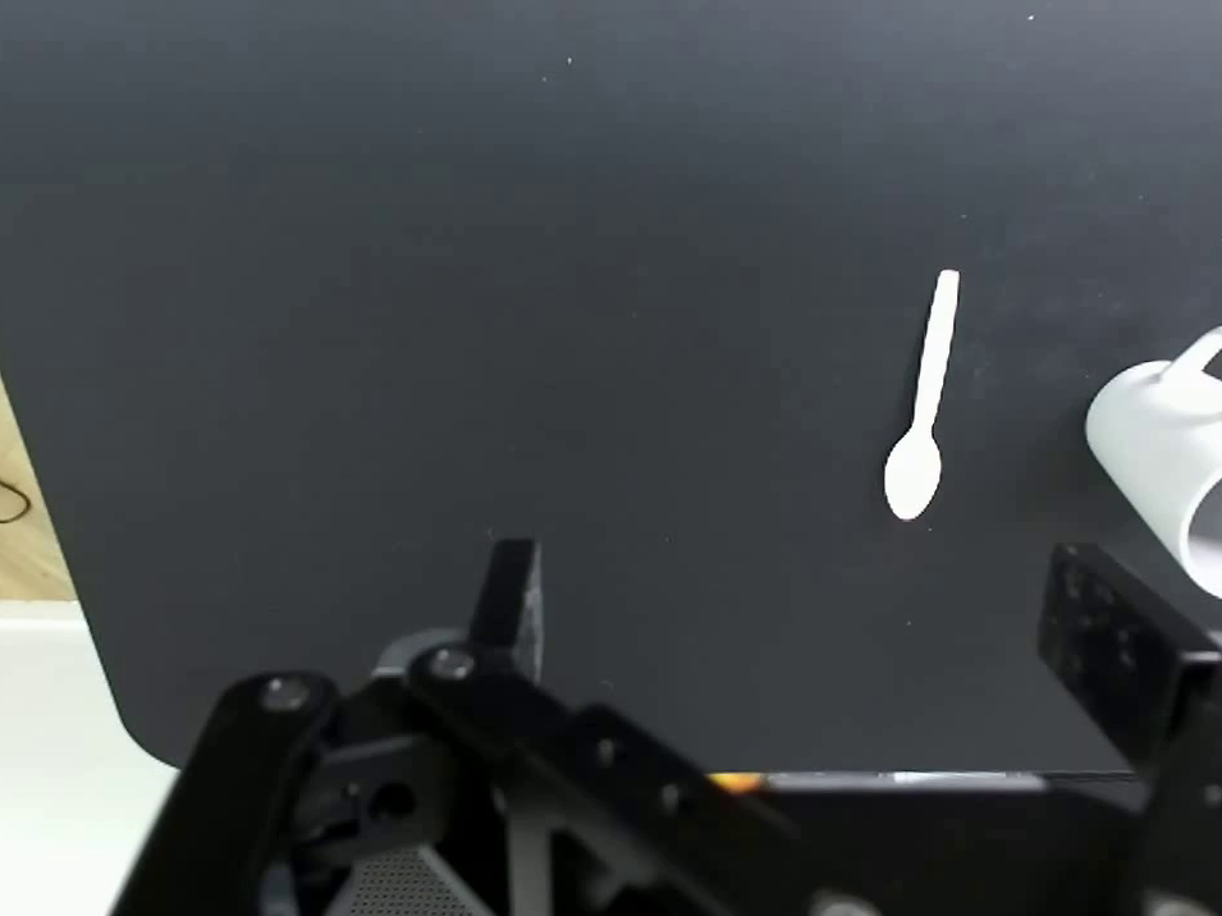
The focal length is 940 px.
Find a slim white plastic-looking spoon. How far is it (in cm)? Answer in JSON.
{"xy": [915, 456], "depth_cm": 55.2}
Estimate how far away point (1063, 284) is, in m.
0.510
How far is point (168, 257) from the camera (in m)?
0.524
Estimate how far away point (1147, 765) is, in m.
0.132
